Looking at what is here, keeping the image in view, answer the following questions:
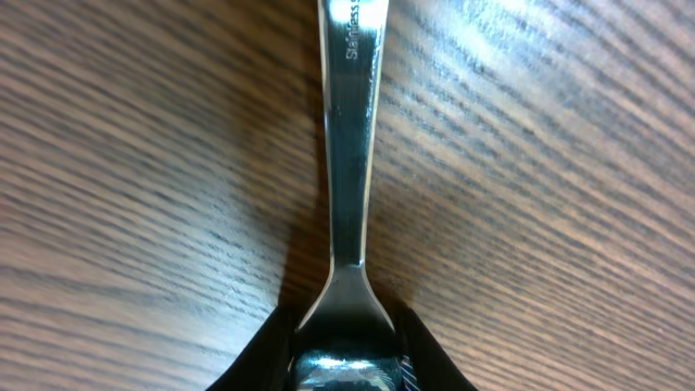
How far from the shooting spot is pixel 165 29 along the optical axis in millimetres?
63

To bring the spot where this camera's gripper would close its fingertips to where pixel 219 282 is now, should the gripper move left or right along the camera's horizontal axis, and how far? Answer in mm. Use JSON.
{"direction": "left", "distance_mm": 32}

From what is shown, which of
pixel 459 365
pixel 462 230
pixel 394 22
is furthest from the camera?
pixel 459 365

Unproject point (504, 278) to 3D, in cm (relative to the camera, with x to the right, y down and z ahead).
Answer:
(4.0, 2.1, 9.1)

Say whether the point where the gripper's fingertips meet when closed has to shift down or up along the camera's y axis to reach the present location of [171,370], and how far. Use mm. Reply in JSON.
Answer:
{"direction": "down", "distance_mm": 18}

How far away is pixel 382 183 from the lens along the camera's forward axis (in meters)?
0.078

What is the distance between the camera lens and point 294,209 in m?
0.080

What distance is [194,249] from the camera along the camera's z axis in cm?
8.5

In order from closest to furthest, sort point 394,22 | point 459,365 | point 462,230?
point 394,22
point 462,230
point 459,365

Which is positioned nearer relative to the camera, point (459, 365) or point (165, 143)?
point (165, 143)

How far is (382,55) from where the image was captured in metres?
0.066

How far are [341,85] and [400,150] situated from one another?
0.018 meters

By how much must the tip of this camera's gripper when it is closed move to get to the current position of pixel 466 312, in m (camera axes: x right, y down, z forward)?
(0.033, -0.002, 0.001)

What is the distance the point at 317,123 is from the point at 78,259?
0.225 ft

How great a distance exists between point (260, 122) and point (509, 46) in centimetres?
5.0

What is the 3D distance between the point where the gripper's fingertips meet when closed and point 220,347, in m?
0.037

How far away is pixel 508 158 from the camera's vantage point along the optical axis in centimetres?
7.6

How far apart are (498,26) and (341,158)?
3.8 cm

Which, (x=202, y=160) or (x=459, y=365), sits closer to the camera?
(x=202, y=160)

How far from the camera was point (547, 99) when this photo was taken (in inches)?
2.77

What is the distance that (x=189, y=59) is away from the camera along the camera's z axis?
0.215ft

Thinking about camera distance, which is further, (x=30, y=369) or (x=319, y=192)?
(x=30, y=369)

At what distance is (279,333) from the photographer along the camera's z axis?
7.5 centimetres

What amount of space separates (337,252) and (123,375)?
8.1cm

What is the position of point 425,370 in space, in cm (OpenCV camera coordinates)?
(1.3, 3.1, 6.2)

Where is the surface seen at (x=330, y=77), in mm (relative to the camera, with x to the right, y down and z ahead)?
(-3, -22, 66)
